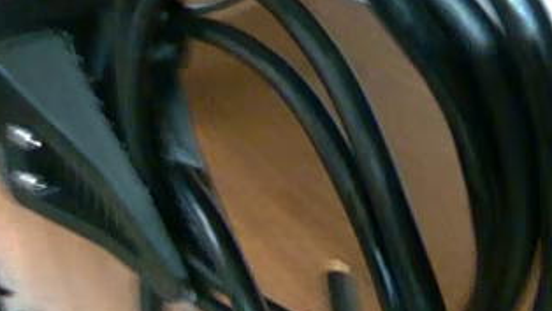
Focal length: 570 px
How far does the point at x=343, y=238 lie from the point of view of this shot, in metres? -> 0.602 metres
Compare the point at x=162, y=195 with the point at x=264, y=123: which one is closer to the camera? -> the point at x=162, y=195
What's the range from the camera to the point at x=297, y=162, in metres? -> 0.714 metres
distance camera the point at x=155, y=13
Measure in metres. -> 0.126 metres
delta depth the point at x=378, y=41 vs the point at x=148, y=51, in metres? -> 0.800 metres
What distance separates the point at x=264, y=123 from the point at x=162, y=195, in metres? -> 0.646 metres
